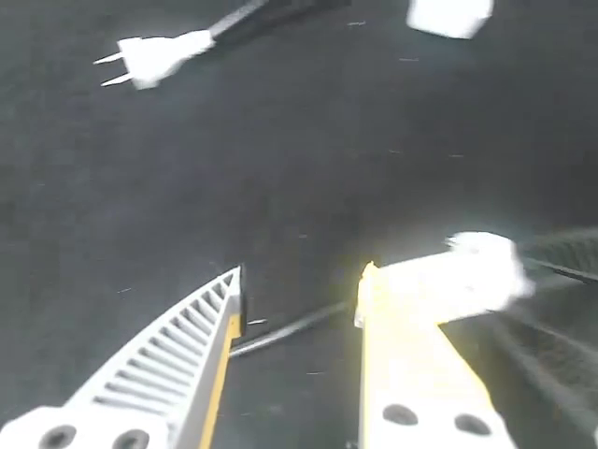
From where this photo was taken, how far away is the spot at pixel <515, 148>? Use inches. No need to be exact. 9
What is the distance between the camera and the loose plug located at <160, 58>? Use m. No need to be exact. 0.24
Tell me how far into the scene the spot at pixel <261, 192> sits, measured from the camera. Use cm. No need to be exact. 23
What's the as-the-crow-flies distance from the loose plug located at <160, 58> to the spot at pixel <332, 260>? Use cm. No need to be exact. 15
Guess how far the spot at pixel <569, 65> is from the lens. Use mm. 247
